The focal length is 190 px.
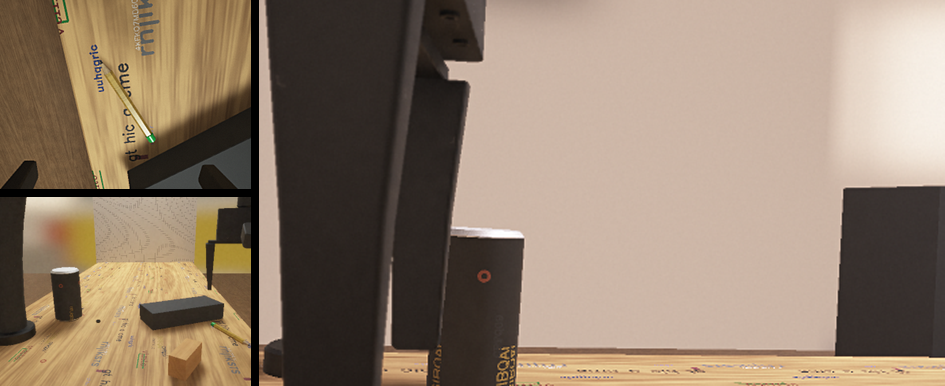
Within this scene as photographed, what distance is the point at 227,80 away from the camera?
8.10 inches

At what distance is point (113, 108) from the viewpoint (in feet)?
0.67

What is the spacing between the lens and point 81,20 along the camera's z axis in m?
0.17

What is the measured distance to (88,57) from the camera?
7.22 inches

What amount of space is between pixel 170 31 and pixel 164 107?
0.250 ft

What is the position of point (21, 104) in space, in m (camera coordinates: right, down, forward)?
(-0.563, 0.053, 0.975)

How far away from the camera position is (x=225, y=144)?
0.19m

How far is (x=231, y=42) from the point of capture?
0.633 ft

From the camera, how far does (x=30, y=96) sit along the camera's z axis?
96.5 centimetres

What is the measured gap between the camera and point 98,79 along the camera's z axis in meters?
0.19

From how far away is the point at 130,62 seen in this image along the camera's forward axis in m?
0.19

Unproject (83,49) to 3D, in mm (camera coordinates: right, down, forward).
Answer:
(-40, -42, 180)

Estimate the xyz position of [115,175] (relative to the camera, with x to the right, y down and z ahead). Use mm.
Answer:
(-12, 105, 237)
